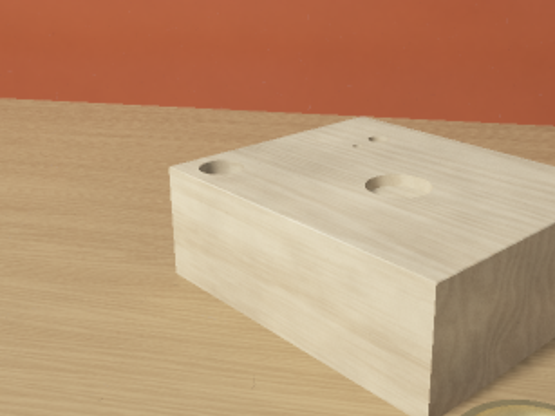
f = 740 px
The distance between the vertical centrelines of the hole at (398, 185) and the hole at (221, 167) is 3.4 inches.
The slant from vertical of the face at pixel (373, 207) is 89 deg.
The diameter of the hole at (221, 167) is 0.9 inches.
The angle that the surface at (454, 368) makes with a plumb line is 0 deg.
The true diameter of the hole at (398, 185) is 1.2 inches.
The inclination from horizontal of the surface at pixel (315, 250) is 90 deg.
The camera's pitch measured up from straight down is 68 deg.
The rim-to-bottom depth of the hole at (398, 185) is 0.2 inches.
